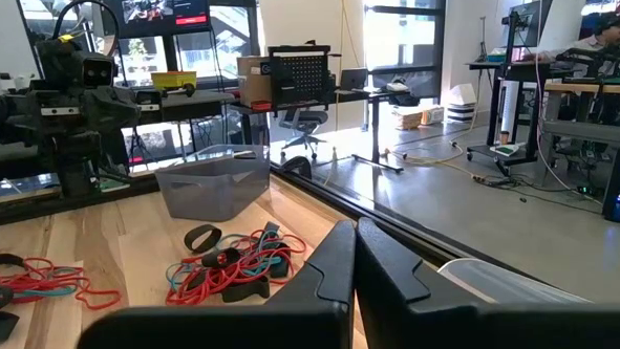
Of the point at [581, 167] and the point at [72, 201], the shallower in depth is the point at [72, 201].
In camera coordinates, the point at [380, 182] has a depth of 3.11 m.
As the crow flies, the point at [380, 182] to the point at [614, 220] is 1.70 m.
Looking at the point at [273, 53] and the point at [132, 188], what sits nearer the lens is the point at [132, 188].
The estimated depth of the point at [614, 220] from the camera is 2.20 m.
